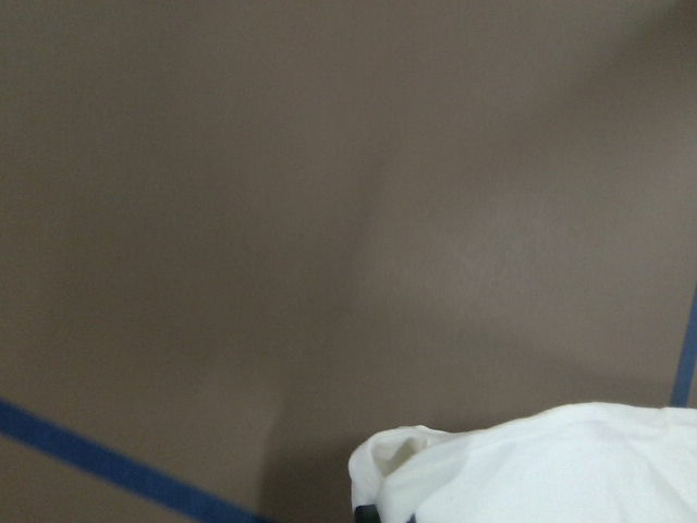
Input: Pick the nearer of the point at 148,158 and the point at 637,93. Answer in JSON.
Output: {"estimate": "point at 148,158"}
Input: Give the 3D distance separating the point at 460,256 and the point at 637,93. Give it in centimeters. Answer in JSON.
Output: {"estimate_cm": 16.3}
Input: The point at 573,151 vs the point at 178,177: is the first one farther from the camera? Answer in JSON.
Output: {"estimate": true}
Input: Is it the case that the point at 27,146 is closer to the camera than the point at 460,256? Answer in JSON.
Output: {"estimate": true}
